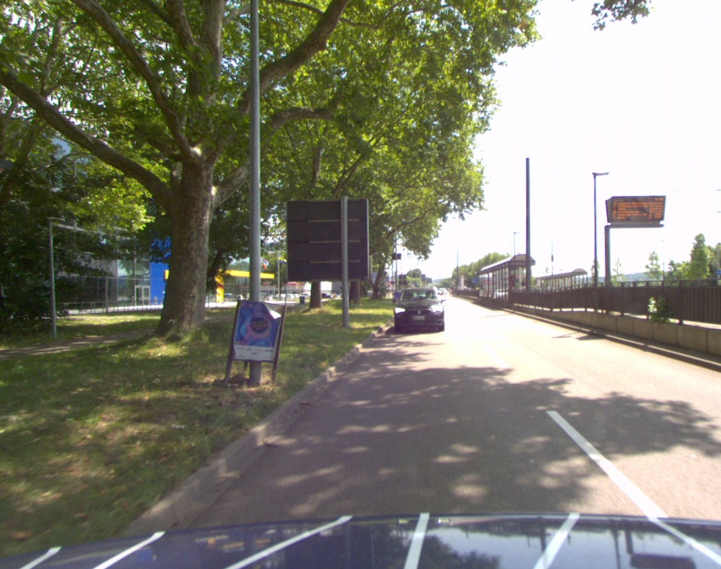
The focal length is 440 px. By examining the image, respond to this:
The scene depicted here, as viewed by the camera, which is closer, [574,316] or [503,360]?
[503,360]

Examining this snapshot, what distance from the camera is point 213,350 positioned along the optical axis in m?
10.3

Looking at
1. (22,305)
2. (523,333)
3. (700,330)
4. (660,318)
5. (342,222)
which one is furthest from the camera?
(22,305)

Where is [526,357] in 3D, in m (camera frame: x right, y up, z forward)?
(3.89, -1.69, 9.67)

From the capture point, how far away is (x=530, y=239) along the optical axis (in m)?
24.3

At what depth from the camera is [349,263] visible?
17.4 metres

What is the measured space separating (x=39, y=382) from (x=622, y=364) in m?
10.3

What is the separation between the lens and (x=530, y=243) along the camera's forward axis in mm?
24310

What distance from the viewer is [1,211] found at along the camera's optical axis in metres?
19.5

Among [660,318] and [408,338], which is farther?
[408,338]

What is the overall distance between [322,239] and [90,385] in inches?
439

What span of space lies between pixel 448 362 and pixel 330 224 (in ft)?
30.8

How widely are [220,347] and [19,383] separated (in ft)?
11.1

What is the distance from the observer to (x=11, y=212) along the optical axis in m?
19.5

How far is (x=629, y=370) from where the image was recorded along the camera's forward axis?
7.62m

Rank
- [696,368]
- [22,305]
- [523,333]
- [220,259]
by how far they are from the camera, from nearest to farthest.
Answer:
[696,368], [523,333], [22,305], [220,259]

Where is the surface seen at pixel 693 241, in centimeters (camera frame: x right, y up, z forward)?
(4427, 580, 5258)

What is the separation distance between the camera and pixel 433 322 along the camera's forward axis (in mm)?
15019

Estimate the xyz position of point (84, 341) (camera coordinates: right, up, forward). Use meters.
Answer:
(-10.15, -2.17, 18.53)

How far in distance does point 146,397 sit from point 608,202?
12882 millimetres

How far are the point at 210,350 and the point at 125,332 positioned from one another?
13714 mm

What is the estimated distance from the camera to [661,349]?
29.3ft

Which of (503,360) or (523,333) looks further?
(523,333)
